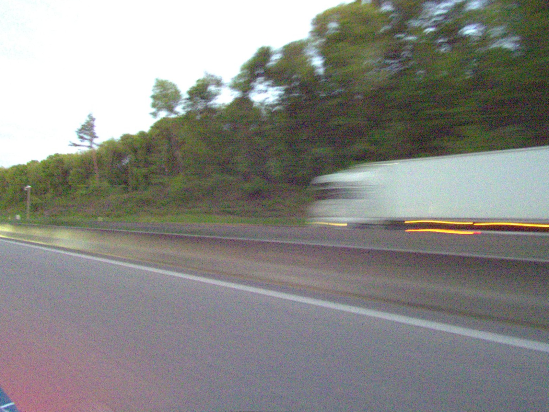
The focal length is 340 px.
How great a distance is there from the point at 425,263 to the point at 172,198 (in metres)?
53.1

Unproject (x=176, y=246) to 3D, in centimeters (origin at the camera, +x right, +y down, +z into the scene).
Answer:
(-264, 106, 905)

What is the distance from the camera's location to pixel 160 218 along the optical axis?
4816 cm

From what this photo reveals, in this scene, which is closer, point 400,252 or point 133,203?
point 400,252

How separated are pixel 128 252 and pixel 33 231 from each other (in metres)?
9.35

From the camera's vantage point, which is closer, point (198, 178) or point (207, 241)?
point (207, 241)

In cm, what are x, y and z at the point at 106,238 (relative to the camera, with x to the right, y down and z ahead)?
(-582, 109, 1148)

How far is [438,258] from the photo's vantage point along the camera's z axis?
206 inches

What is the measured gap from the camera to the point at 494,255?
5846 millimetres

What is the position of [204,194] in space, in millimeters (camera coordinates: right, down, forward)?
(-10633, -1665, 51216)

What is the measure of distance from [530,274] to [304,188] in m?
35.4

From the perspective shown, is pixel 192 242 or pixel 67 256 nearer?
pixel 192 242

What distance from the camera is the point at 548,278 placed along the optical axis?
4.47m

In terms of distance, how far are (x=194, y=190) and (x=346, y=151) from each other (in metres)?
22.9

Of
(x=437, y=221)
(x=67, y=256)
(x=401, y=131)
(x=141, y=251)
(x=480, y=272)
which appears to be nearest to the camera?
(x=480, y=272)

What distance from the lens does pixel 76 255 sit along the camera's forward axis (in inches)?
449

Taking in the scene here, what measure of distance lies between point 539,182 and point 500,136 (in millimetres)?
22084

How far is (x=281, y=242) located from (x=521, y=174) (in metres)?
11.3

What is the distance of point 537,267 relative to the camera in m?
4.58

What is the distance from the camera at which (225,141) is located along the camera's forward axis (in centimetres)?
5446

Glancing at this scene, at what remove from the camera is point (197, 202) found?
4938 cm

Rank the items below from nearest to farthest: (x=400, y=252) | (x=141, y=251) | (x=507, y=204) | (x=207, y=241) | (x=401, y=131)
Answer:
(x=400, y=252) → (x=207, y=241) → (x=141, y=251) → (x=507, y=204) → (x=401, y=131)

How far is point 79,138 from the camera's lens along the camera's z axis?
250 feet
